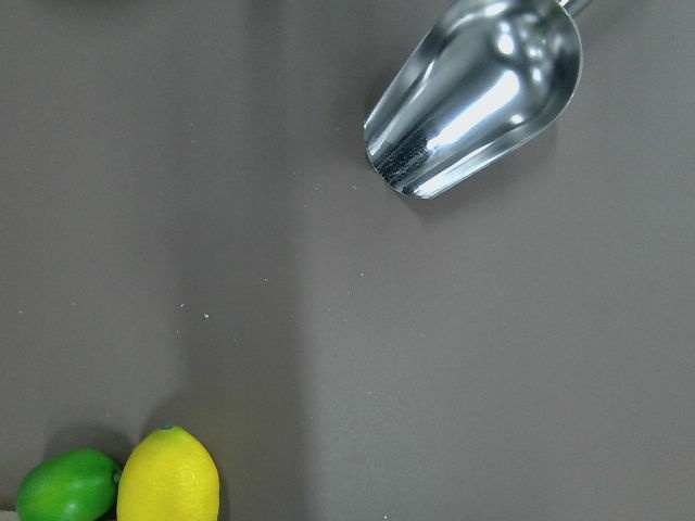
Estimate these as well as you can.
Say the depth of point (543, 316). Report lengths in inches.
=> approx. 14.0 in
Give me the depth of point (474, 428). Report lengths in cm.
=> approx. 36.2 cm
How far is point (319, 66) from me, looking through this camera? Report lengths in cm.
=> approx. 35.4 cm
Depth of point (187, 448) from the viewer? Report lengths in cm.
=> approx. 33.4 cm
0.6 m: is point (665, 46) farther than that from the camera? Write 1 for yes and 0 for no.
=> 0
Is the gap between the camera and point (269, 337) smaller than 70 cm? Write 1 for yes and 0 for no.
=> 1
